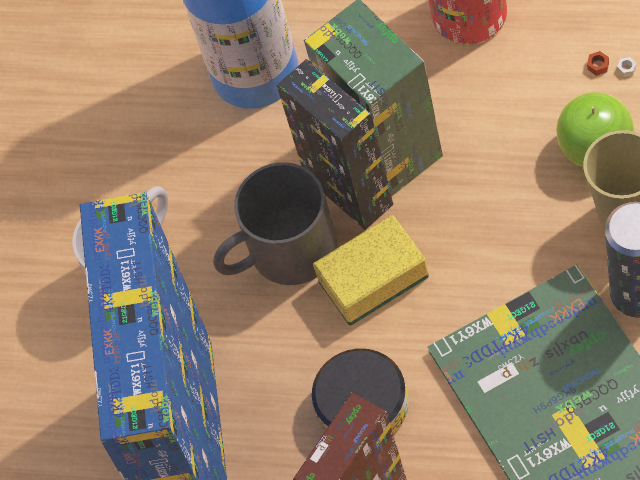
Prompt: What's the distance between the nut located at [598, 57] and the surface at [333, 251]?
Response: 0.33 m

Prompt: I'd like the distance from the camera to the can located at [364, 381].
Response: 2.16 m

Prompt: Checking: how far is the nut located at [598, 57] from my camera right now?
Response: 2.32 m

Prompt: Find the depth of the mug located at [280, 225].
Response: 2.28 m

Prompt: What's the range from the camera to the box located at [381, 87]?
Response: 2.14 m

